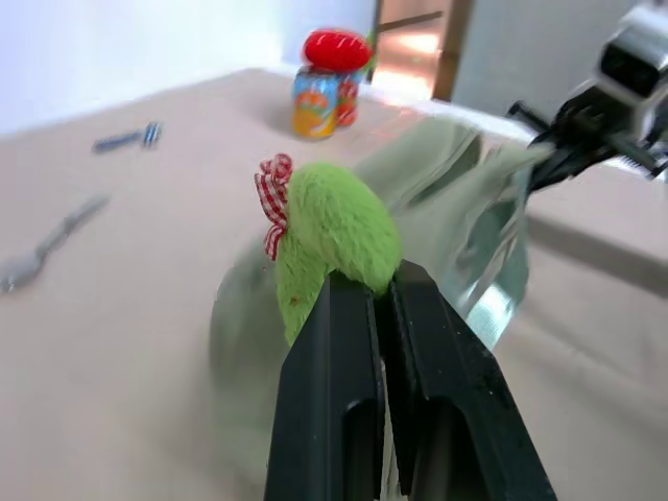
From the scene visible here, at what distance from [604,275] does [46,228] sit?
523 millimetres

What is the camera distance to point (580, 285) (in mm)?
376

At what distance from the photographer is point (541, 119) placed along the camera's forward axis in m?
0.332

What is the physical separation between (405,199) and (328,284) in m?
0.110

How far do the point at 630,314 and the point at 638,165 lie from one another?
0.135 meters

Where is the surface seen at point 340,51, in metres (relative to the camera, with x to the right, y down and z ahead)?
(0.004, -0.257, 0.534)

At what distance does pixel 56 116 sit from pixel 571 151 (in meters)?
0.618

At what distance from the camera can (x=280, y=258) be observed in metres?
0.125

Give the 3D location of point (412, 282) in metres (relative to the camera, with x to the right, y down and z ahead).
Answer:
(0.014, 0.006, 0.079)

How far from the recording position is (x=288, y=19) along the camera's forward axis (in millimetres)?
860

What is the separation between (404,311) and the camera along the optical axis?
0.234 feet

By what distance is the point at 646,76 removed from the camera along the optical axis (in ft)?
0.844

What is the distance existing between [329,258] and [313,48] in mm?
506

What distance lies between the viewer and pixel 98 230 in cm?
37.5

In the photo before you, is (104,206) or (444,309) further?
(104,206)

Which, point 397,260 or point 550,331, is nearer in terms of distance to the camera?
point 397,260

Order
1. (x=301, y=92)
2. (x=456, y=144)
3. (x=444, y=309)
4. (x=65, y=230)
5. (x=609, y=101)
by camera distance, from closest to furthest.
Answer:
(x=444, y=309)
(x=456, y=144)
(x=609, y=101)
(x=65, y=230)
(x=301, y=92)

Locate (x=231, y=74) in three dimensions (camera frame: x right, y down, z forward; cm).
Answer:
(-20.3, -33.4, 78.2)

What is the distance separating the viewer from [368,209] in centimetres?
8.9

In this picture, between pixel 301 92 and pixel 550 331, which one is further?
pixel 301 92

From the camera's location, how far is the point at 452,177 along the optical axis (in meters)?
0.200

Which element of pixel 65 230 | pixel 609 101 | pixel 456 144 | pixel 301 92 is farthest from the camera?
pixel 301 92

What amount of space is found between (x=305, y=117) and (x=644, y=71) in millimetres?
381
